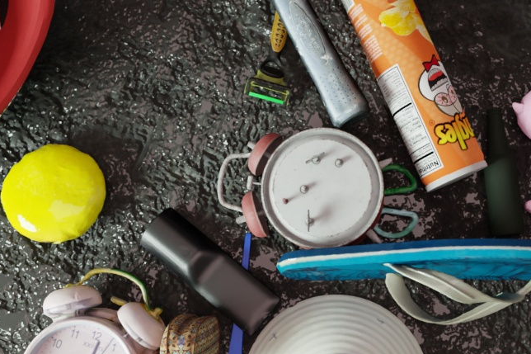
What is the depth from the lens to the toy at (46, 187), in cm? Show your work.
Opposite edges: (0, 193), (106, 193)
True span across the view ≈ 9.8 cm
Span in the image = 106 - 0 = 106 px
Focal length ≈ 760 px
Depth = focal length * true span / span in the image = 760 * 9.8 / 106 = 70.3 cm
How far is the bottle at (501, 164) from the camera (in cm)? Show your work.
Opposite edges: (493, 107), (507, 236)
True span across the view ≈ 12.4 cm
Span in the image = sqrt((507 - 493)^2 + (236 - 107)^2) = 130 px
Depth = focal length * true span / span in the image = 760 * 12.4 / 130 = 72.5 cm
